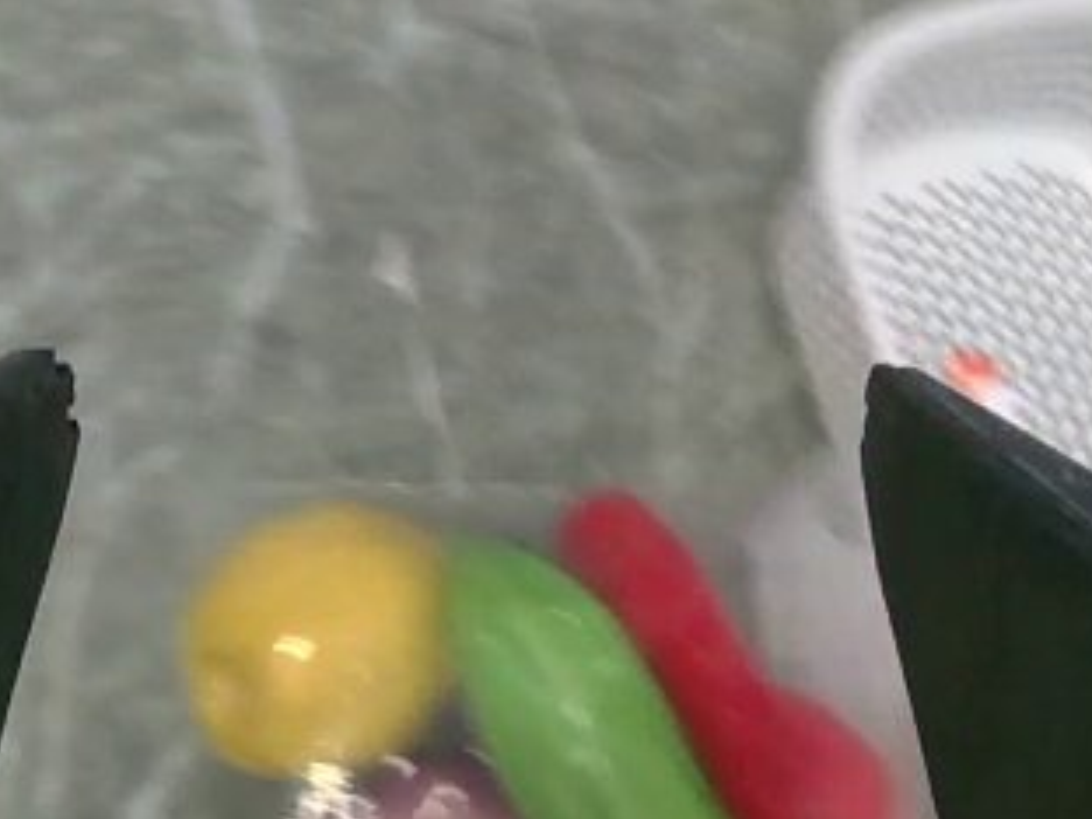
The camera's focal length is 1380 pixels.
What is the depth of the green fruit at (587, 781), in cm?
33.9
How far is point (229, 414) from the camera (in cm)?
44.3
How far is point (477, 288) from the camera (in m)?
0.486
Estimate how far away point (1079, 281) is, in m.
0.570
